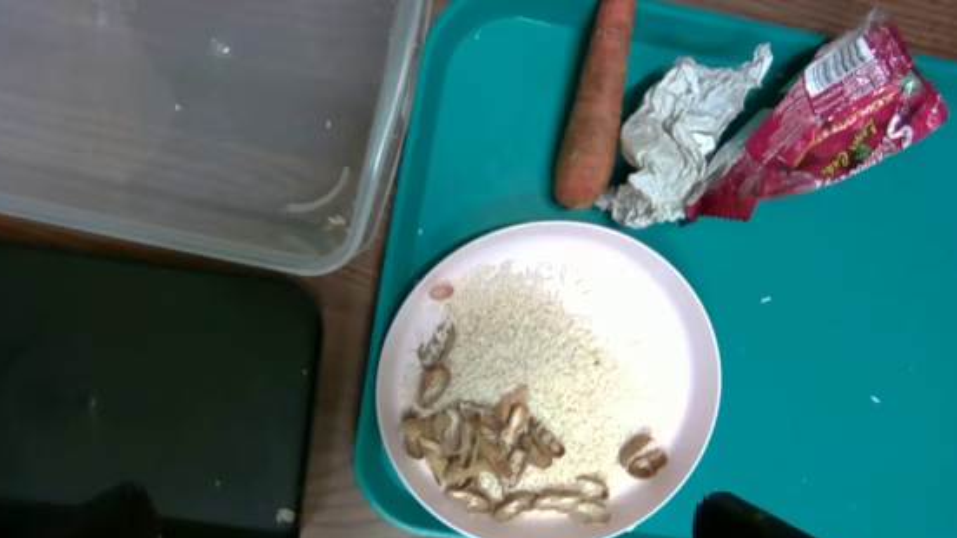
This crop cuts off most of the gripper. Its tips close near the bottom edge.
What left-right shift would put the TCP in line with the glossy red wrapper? 213 mm right.
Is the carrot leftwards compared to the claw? no
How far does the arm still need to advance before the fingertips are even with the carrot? 212 mm along the approach axis.
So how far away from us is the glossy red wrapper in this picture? It's 274 mm away.
